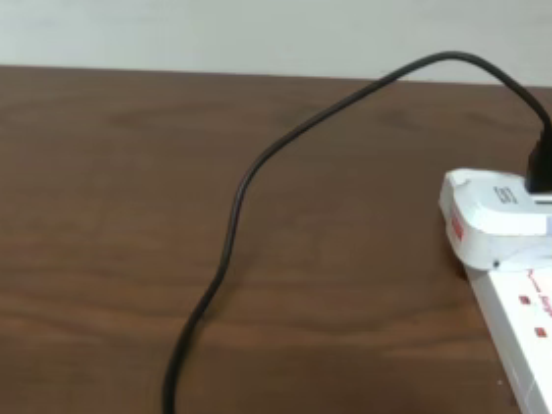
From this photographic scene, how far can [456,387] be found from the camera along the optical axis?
30.9cm

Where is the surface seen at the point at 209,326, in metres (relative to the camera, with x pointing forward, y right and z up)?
(0.337, -0.035, -0.062)

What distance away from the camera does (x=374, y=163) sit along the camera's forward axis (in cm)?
48.1

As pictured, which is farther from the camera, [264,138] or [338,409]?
[264,138]

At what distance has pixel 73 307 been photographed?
346 millimetres

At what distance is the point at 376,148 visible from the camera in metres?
0.50

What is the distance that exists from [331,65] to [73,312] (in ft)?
1.22

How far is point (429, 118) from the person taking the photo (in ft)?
1.78

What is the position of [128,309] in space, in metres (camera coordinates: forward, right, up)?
(0.346, -0.080, -0.055)

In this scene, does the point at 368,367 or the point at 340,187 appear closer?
the point at 368,367

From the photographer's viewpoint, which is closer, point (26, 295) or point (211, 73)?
point (26, 295)

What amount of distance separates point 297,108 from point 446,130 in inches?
5.02

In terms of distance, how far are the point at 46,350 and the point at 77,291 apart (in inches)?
1.76

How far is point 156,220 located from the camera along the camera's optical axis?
414 mm

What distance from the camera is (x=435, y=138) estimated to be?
1.696 feet

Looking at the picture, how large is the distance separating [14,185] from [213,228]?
15.0cm

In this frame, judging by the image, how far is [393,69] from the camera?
0.62 metres

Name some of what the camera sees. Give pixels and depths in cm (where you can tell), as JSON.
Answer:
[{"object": "strip", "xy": [547, 334], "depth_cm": 30.5}, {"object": "cable", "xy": [230, 246]}]
